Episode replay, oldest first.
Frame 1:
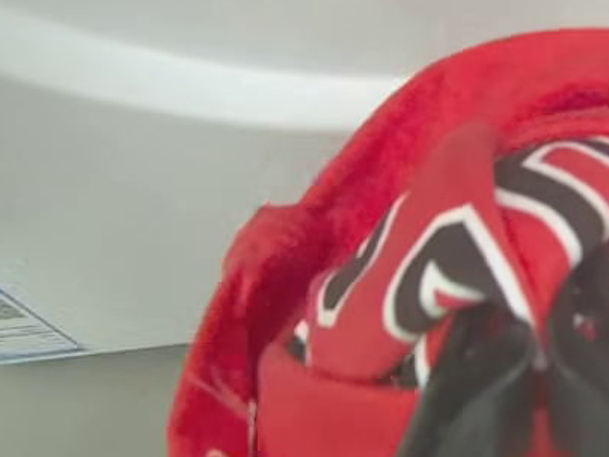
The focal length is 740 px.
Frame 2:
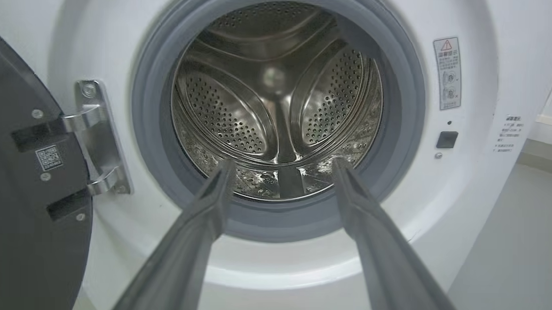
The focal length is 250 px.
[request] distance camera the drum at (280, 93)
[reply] Approximately 68.4cm
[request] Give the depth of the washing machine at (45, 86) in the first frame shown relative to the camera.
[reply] Approximately 29.8cm
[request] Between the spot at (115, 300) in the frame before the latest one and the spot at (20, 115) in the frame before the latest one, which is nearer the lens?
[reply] The spot at (20, 115) in the frame before the latest one
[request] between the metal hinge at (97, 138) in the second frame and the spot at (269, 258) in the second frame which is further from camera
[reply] The spot at (269, 258) in the second frame
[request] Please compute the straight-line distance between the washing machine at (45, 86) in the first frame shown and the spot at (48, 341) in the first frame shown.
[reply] Approximately 23.6cm
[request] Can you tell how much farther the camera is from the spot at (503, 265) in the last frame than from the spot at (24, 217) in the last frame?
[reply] Approximately 45.3cm
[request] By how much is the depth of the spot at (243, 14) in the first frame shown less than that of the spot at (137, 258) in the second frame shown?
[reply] 6.9cm
